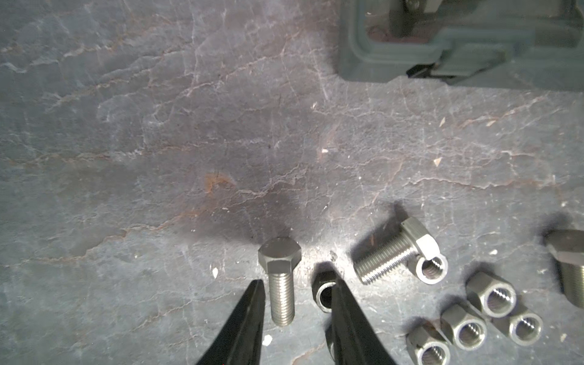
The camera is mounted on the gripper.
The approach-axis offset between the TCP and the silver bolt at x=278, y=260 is 2cm.
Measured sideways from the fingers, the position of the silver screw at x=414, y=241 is 7cm right.
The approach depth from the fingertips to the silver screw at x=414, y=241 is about 3cm.
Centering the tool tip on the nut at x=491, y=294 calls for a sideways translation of 14cm right.
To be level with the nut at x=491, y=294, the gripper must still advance 3cm.
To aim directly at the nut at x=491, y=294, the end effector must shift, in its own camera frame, down.
